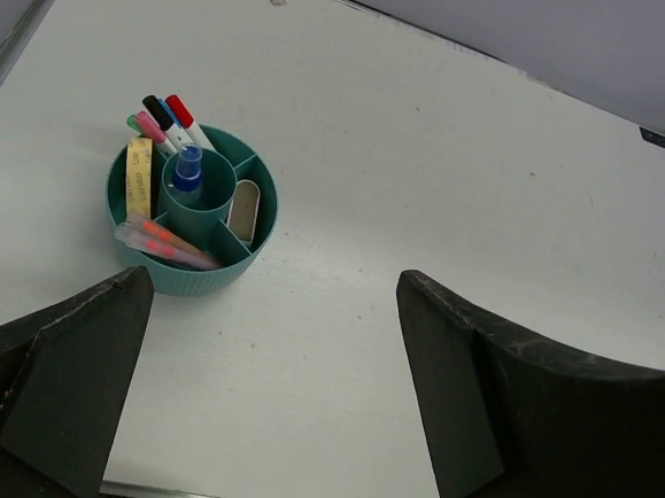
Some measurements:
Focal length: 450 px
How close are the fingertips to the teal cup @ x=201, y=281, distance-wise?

The teal cup @ x=201, y=281 is 248 millimetres away.

